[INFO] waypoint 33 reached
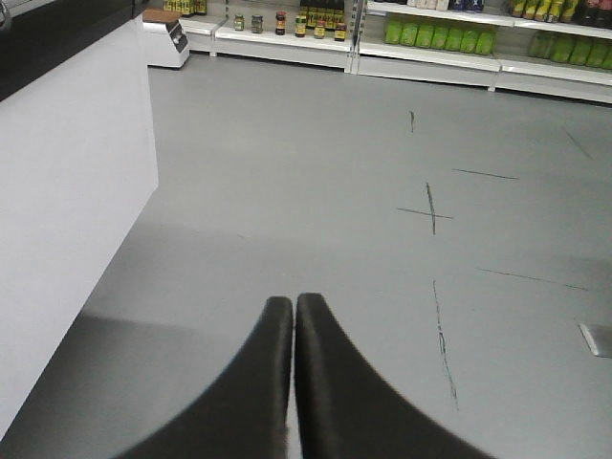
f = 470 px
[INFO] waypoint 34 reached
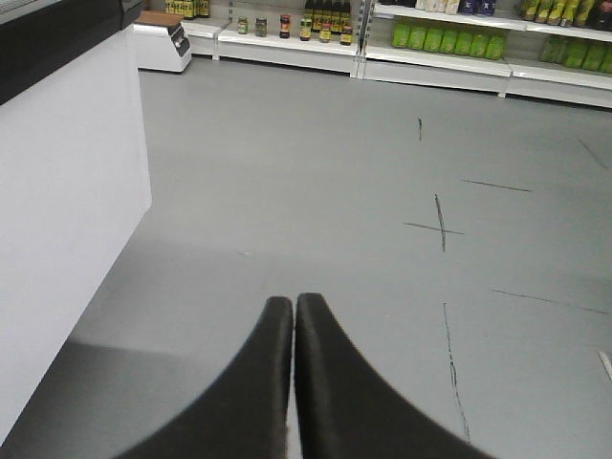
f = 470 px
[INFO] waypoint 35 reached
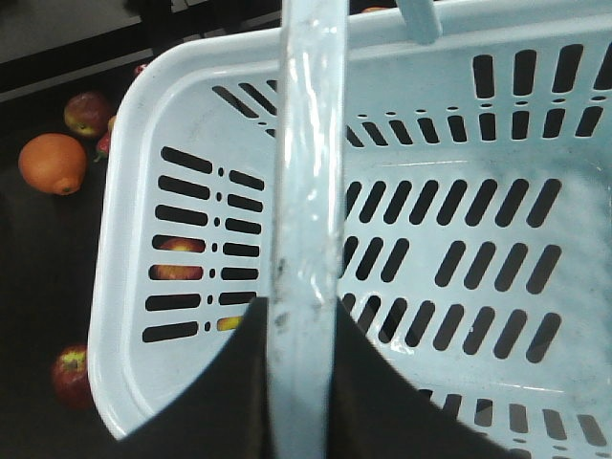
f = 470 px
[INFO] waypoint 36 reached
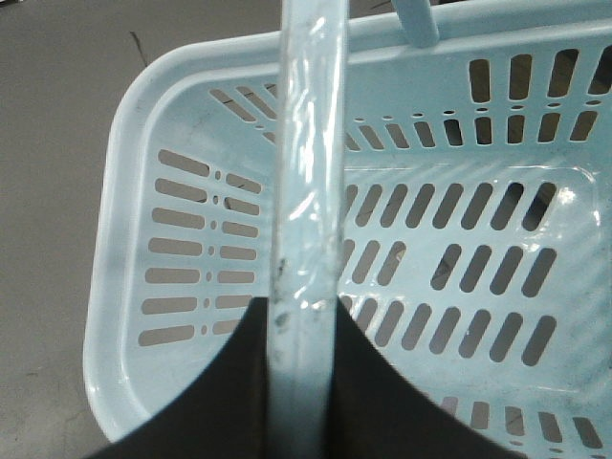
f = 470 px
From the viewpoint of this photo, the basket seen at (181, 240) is 0.30 m away.
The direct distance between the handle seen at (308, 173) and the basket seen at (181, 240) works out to 0.22 m.
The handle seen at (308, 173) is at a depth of 0.09 m.
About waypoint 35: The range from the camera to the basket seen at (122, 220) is 0.25 m.
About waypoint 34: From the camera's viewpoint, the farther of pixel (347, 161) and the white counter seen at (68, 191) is pixel (347, 161).
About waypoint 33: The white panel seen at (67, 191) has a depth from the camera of 0.77 m.
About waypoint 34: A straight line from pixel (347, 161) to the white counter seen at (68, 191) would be 1.52 m long.
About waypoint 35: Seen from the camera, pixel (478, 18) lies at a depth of 0.19 m.
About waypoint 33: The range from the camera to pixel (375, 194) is 1.93 m.
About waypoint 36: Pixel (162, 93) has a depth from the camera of 0.25 m.
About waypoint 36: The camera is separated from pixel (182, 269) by 0.29 m.
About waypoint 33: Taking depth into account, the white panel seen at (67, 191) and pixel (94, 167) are 0.10 m apart.
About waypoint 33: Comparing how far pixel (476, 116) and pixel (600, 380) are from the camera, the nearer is pixel (600, 380).
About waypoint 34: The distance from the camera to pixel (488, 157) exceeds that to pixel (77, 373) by 1.17 m.
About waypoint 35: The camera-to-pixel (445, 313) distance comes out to 0.31 m.
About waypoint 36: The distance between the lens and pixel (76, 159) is 1.73 m.
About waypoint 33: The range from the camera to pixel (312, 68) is 3.19 m.
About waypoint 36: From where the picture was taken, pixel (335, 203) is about 0.09 m away.
